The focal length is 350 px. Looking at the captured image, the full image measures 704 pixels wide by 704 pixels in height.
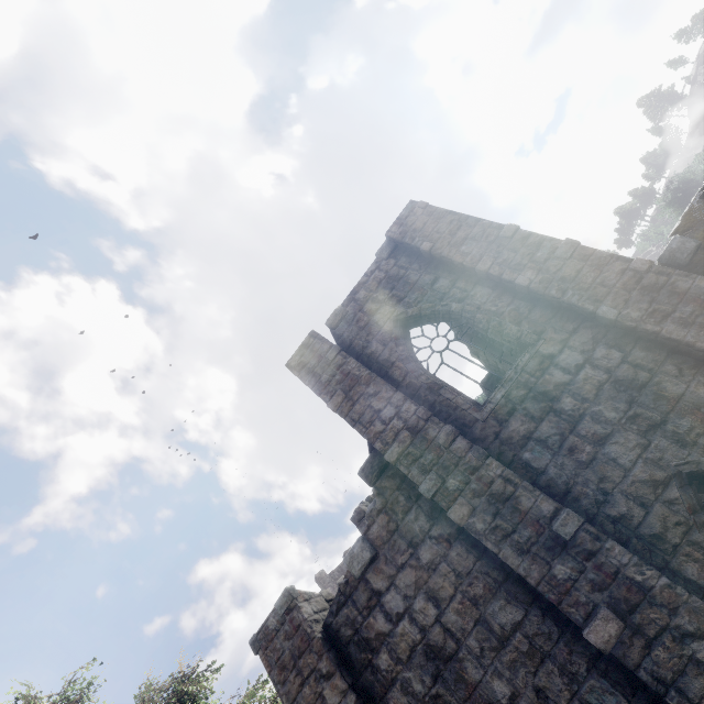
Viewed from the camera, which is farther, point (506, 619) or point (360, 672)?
point (360, 672)

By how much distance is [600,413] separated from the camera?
6.24m

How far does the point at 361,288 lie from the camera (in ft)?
33.2

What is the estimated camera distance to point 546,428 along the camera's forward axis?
21.4ft

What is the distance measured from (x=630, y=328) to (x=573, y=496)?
3.21 meters

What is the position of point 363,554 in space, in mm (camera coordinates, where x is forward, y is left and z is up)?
(7109, -233, -4099)

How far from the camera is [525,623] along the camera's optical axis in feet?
18.4

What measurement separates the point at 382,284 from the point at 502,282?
314cm

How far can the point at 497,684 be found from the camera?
18.0 ft

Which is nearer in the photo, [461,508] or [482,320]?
[461,508]

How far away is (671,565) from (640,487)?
106 cm

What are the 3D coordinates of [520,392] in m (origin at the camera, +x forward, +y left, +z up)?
(6.99, -3.35, -0.80)

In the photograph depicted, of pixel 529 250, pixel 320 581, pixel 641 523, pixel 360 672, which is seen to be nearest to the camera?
pixel 641 523

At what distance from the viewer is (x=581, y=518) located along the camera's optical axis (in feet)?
18.0

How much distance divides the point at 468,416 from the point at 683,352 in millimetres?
3761

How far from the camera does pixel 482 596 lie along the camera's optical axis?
6.00 m

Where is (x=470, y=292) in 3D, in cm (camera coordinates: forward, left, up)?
(841, -283, 143)

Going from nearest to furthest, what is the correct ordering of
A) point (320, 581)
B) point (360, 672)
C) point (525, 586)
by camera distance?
1. point (525, 586)
2. point (360, 672)
3. point (320, 581)

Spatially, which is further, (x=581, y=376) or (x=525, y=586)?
(x=581, y=376)

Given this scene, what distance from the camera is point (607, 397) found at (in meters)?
6.28

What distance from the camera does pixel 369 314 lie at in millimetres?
9594

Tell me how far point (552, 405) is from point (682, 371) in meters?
2.04

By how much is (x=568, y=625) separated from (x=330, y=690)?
4223 millimetres
